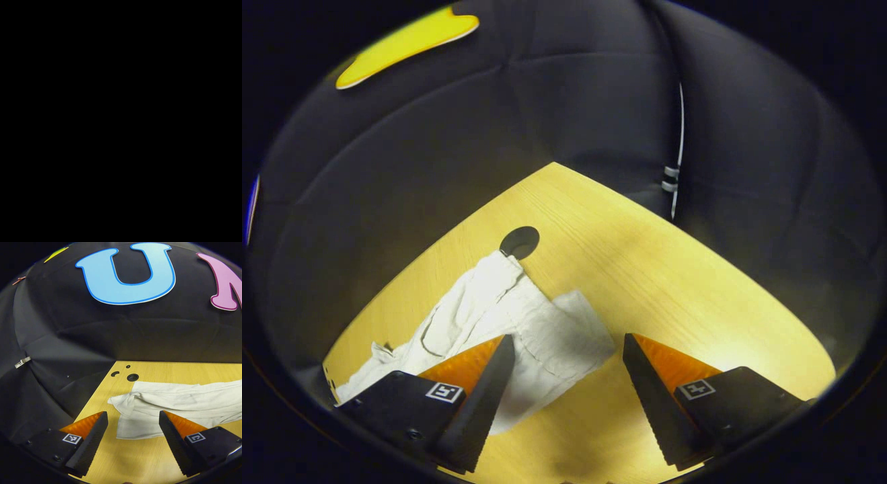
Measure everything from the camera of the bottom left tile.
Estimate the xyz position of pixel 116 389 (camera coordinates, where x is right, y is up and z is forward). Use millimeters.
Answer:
(-21, -123, 424)

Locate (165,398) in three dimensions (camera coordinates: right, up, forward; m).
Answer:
(0.148, -0.136, 0.320)

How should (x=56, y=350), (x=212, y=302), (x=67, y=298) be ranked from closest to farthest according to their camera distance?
(x=212, y=302)
(x=67, y=298)
(x=56, y=350)

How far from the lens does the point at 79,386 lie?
0.645 m

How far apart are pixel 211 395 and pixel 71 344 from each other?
2.230 feet

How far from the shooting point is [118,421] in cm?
28.6

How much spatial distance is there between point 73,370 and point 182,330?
1.969 ft

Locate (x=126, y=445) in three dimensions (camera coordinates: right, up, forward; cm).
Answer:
(0.6, -24.7, 20.5)

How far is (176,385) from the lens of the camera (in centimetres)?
35.9

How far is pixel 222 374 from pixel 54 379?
901 millimetres

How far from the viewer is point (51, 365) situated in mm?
528

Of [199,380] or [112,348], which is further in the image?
[112,348]

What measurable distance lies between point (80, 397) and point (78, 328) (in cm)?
50.7

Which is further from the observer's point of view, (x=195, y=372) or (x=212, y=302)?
(x=195, y=372)

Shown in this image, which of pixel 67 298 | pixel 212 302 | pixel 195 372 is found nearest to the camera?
pixel 212 302

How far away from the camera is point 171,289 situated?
21.9 centimetres

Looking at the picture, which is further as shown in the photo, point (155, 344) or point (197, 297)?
point (155, 344)

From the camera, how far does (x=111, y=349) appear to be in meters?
0.529

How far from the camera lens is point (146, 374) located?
47.0 cm

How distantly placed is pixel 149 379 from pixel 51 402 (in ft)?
2.048

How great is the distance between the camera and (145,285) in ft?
0.759

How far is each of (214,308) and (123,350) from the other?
0.441 metres

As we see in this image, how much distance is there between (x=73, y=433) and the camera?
3.11 inches
